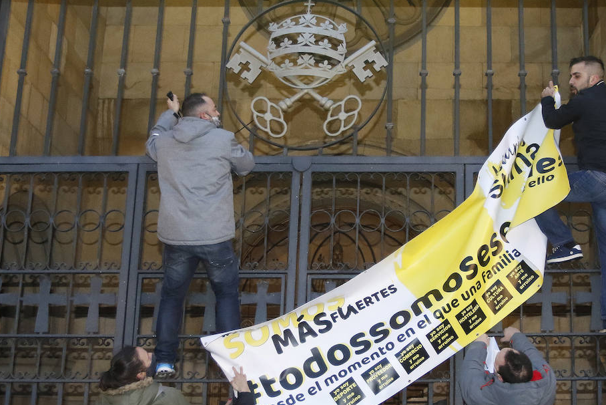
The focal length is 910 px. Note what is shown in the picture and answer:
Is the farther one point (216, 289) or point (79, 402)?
point (79, 402)

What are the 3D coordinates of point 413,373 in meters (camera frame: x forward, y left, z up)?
(6.00, -0.74, -1.14)

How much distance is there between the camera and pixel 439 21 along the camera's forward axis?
10379 mm

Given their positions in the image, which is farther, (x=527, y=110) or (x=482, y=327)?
(x=527, y=110)

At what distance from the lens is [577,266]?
8182 mm

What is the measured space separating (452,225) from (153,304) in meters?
2.32

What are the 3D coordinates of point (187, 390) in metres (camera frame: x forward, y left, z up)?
(9.38, 1.20, -1.95)

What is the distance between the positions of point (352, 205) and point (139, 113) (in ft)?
8.54

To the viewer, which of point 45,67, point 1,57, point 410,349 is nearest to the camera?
point 410,349

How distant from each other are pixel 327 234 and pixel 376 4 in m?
2.74

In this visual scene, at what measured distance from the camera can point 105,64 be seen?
10570 millimetres

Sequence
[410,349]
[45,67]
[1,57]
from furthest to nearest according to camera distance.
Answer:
[45,67] > [1,57] > [410,349]

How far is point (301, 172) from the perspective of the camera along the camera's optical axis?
6788 mm

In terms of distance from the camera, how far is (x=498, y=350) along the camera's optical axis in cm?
588

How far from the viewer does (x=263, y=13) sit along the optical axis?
23.1 ft

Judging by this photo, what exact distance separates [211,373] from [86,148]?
2.91 metres

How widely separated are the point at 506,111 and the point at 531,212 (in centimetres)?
395

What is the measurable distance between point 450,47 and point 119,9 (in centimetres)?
390

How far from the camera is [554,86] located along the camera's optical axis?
6.38m

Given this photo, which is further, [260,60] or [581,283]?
[581,283]

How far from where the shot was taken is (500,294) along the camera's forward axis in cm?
610

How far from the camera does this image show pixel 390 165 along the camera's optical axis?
674 cm

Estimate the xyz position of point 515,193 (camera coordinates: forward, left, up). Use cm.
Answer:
(627, -147, 6)
